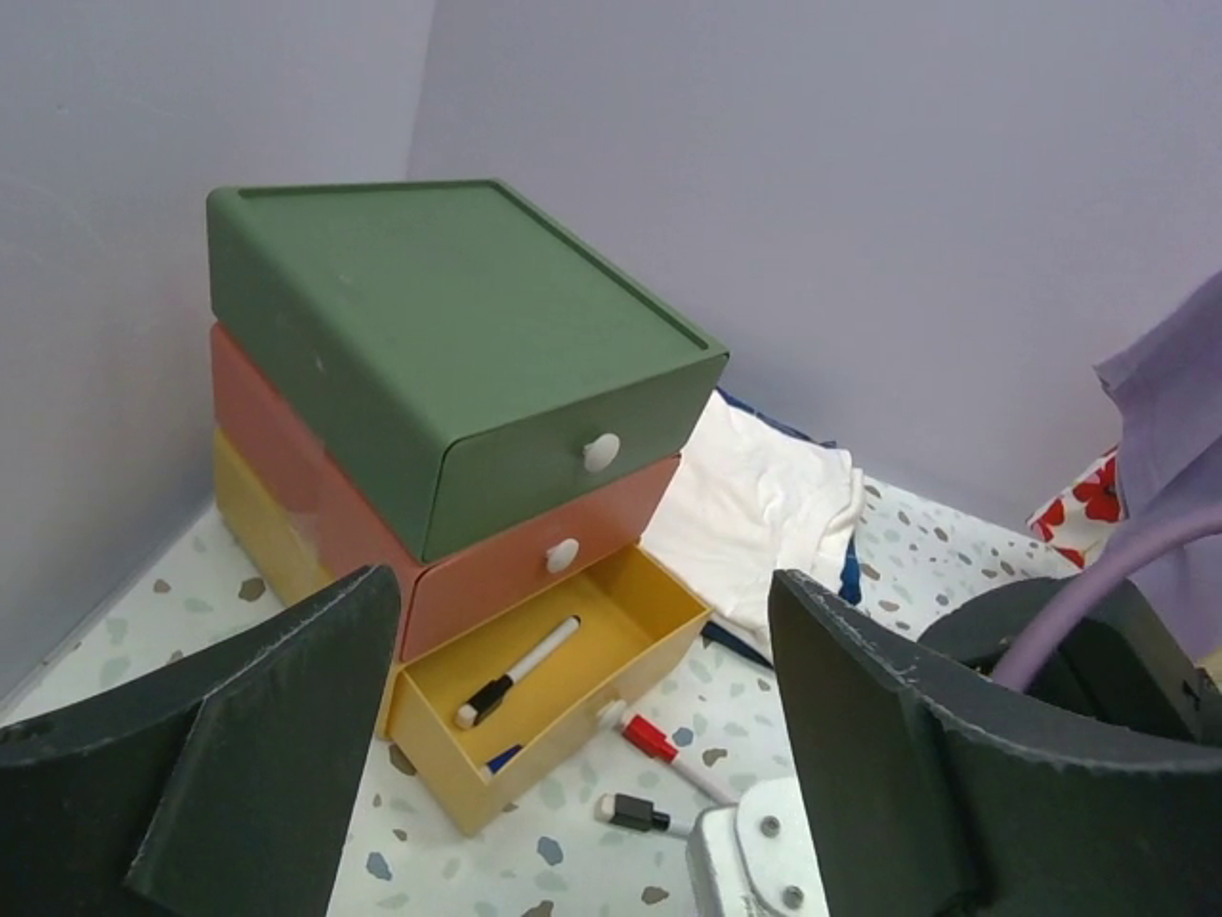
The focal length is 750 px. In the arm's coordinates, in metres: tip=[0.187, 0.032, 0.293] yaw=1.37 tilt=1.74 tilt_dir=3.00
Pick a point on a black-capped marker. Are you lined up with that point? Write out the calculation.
Black-capped marker: at (518, 669)
Spot straight below the gripper: (520, 736)
Gap right in the picture ≈ 0.029 m
Gap up in the picture ≈ 0.176 m
Picture right, in the arm's axes = (cos(yaw), sin(yaw)) = (cos(1.37), sin(1.37)) = (0.199, 0.980)
Picture up, in the arm's axes = (-sin(yaw), cos(yaw)) = (-0.980, 0.199)
Move = gap right × picture right + gap up × picture up = 0.029 × (0.199, 0.980) + 0.176 × (-0.980, 0.199) = (-0.167, 0.063) m
Target = tip + move = (0.187, 0.032) + (-0.167, 0.063) = (0.020, 0.095) m
Length of the move = √((-0.167)² + 0.063²) = 0.178 m
Lined up (within 0.02 m)? 0.178 ≥ 0.02, so no
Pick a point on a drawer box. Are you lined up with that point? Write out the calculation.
Drawer box: at (440, 346)
Spot straight below the gripper: (520, 736)
Gap right in the picture ≈ -0.051 m
Gap up in the picture ≈ 0.180 m
Picture right, in the arm's axes = (cos(yaw), sin(yaw)) = (cos(1.37), sin(1.37)) = (0.199, 0.980)
Picture up, in the arm's axes = (-sin(yaw), cos(yaw)) = (-0.980, 0.199)
Move = gap right × picture right + gap up × picture up = -0.051 × (0.199, 0.980) + 0.180 × (-0.980, 0.199) = (-0.187, -0.014) m
Target = tip + move = (0.187, 0.032) + (-0.187, -0.014) = (0.000, 0.018) m
Length of the move = √((-0.187)² + (-0.014)²) = 0.188 m
Lined up (within 0.02 m)? 0.188 ≥ 0.02, so no
